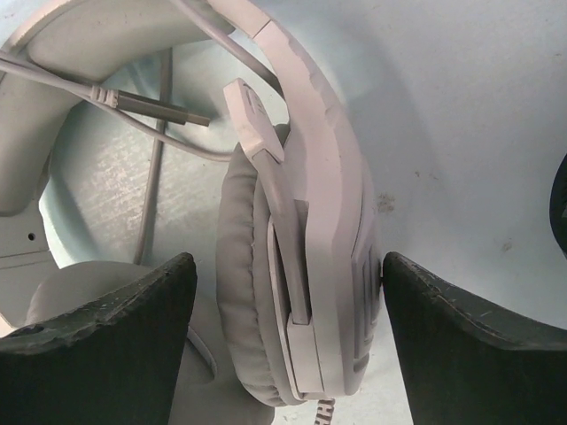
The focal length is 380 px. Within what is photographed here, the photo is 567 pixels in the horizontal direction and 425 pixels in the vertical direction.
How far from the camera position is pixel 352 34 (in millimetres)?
193

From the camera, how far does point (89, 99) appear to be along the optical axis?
6.96 inches

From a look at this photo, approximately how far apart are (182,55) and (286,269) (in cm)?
14.3

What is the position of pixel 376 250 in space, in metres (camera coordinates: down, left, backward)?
(0.014, -0.033, -0.137)

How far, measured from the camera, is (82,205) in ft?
0.715

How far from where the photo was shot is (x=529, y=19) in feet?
0.609

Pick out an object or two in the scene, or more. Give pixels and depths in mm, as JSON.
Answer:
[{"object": "plug", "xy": [150, 108], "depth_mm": 185}]

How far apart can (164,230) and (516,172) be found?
0.193 m

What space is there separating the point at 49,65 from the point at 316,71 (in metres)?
0.120

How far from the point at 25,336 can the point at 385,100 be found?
18.1 cm

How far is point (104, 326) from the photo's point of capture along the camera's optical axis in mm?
79

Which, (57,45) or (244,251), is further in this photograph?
(57,45)

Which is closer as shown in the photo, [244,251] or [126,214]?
[244,251]

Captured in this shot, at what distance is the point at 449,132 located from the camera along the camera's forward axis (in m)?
0.197

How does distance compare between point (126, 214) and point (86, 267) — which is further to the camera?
point (126, 214)

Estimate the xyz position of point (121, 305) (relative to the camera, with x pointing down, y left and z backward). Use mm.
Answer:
(22, 39, -92)

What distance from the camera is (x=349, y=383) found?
0.413ft

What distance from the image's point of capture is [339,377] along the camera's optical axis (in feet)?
0.403
